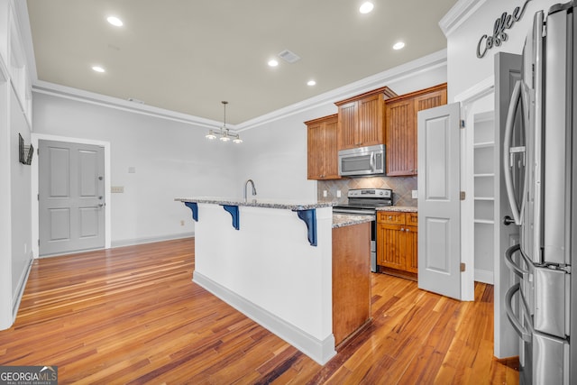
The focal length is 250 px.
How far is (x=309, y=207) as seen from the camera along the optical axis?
155 cm

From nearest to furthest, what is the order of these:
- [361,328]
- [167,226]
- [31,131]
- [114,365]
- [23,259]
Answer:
[114,365]
[361,328]
[23,259]
[31,131]
[167,226]

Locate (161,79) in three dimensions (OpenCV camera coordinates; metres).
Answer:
(-2.14, -1.90, 4.19)

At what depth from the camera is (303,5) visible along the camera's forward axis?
2.53 metres

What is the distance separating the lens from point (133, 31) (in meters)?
2.92

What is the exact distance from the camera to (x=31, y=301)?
8.61 feet

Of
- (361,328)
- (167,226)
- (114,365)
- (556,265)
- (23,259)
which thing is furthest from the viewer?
(167,226)

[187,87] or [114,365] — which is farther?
[187,87]

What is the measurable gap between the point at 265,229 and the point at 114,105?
498cm

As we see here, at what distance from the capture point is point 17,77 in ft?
10.3

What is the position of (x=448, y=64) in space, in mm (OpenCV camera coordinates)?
(1835, -1468, 2846)

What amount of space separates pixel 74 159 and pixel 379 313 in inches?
223

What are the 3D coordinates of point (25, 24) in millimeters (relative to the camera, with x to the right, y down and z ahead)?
(-2905, -1854, 2744)

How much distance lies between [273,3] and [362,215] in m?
2.78

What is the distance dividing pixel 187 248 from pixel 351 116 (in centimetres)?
400

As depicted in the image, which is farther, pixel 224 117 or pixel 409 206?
pixel 224 117

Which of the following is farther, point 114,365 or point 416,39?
point 416,39

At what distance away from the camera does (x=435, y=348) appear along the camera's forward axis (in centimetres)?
181

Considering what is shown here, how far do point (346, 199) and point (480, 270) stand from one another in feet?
7.11

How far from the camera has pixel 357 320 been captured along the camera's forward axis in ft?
6.67

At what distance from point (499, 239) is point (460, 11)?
2.34 meters

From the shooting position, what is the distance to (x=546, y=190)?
3.55 feet

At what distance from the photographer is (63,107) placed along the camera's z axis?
4.57m
